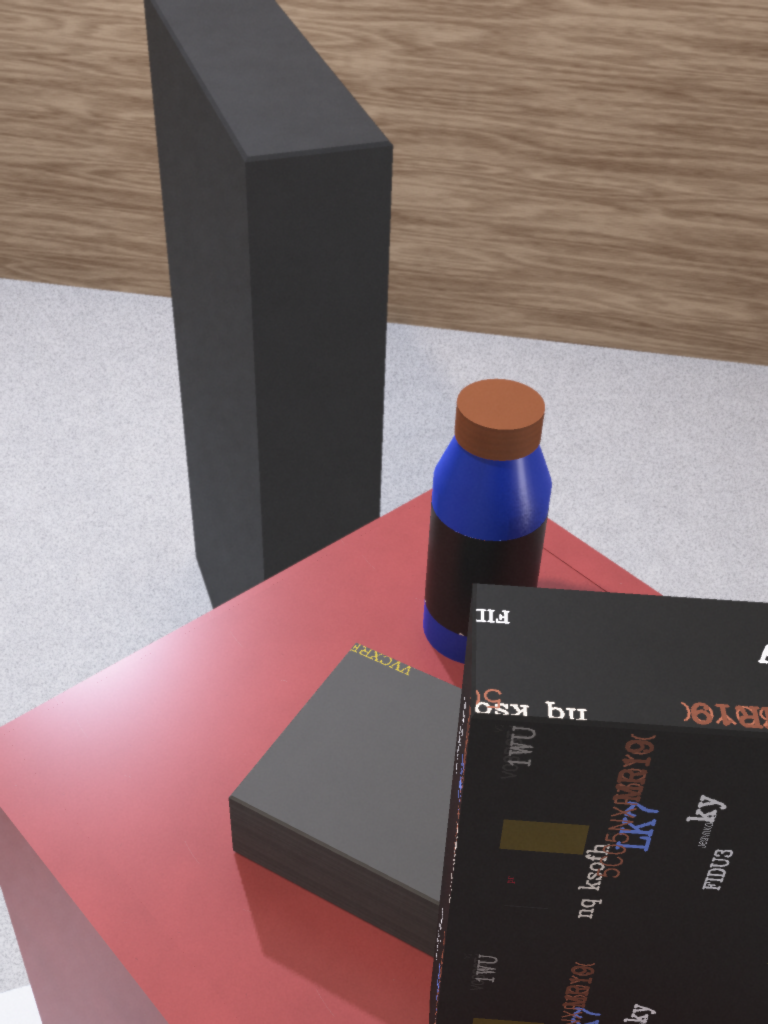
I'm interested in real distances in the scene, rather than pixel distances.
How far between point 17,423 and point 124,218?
2.027ft

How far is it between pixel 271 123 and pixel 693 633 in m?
1.167

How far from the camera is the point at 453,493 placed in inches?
16.71

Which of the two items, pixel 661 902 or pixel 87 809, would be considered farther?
pixel 87 809

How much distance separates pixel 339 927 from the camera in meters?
0.382

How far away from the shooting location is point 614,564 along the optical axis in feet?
1.688

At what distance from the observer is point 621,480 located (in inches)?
100.51

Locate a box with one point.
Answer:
(360, 795)

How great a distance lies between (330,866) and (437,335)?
8.689ft

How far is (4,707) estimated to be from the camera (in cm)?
203.8

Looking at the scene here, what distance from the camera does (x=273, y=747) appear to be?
39.8 cm

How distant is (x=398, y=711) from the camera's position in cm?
41.2

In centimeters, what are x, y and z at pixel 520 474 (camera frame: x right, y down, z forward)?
(4.6, -1.3, 41.8)

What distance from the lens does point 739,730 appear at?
22.8 centimetres

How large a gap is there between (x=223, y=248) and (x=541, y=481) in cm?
109.5

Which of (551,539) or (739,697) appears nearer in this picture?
(739,697)

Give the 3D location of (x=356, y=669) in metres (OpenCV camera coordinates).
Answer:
(-0.010, 0.055, 0.426)
